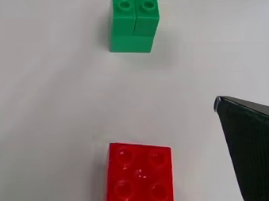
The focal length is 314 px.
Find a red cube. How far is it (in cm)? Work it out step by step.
Location: (140, 181)
Edges: (107, 180), (173, 186)
Size in pixels = sqrt((173 - 107)^2 + (186 - 180)^2) = 66 px
Actual size: about 3.2 cm
Distance = focal length * actual size / size in pixels = 314 * 3.2 / 66 = 15.2 cm
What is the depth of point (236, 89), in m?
0.218
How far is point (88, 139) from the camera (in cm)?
19.8
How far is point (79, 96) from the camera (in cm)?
21.6
